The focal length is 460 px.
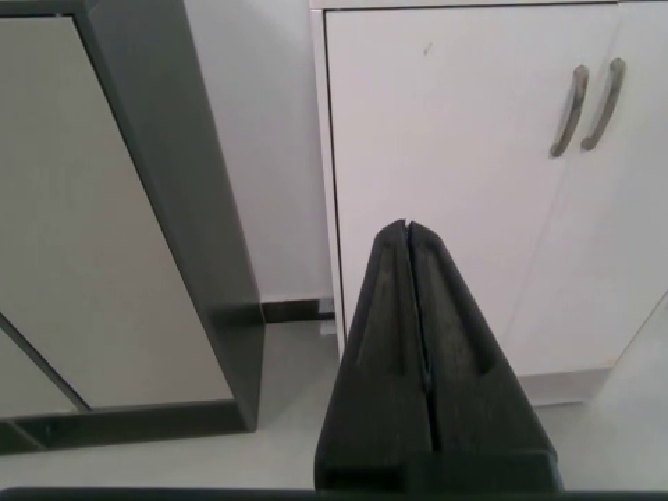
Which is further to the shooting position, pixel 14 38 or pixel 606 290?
pixel 606 290

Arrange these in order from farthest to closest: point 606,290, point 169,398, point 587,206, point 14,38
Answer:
point 169,398 > point 606,290 > point 587,206 > point 14,38

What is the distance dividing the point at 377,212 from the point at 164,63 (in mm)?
327

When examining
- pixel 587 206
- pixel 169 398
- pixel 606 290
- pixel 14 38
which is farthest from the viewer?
pixel 169 398

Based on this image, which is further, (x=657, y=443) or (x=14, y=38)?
(x=657, y=443)

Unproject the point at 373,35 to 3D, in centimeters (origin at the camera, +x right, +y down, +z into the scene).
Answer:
(3.7, -19.7, 41.7)

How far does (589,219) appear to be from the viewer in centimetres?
59.6

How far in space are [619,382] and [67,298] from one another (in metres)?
1.152

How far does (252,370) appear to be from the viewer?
1017 mm

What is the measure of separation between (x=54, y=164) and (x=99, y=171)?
4.3 centimetres

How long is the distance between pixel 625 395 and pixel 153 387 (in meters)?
1.035

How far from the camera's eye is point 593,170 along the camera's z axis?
1.765 feet

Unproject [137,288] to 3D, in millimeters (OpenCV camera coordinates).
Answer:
(-271, 54, 651)

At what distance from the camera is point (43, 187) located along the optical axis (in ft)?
1.728

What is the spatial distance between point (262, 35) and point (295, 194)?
1.017 ft

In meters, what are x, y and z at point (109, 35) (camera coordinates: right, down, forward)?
(-0.214, -0.205, 0.452)

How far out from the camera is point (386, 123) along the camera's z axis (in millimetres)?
482

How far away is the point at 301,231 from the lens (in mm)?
1009

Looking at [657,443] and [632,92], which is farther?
[657,443]

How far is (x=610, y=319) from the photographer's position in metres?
0.769

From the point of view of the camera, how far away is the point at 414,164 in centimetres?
52.1

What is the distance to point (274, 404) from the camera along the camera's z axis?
1.055 meters
